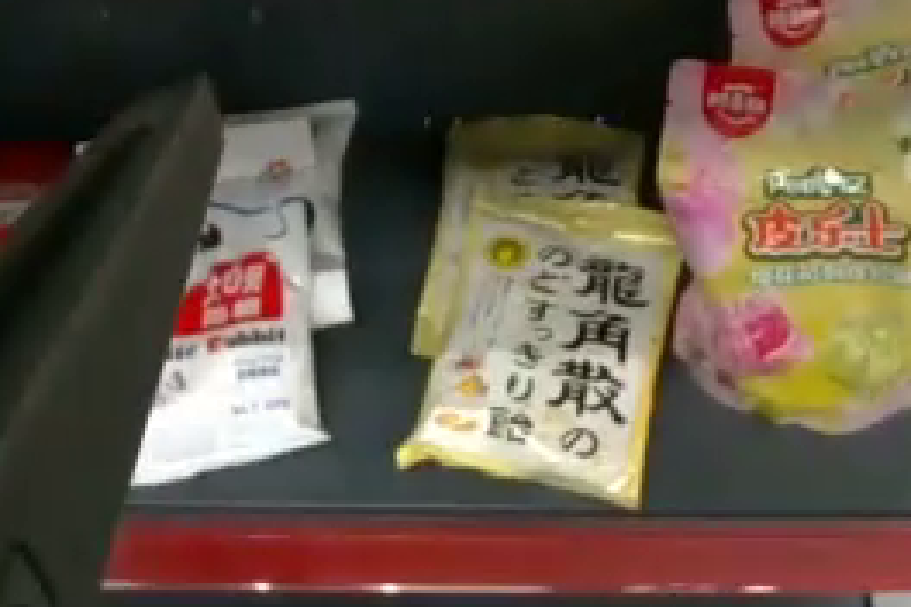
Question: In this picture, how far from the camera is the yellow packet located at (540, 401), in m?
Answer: About 0.623 metres

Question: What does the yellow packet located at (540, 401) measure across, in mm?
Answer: About 118 millimetres

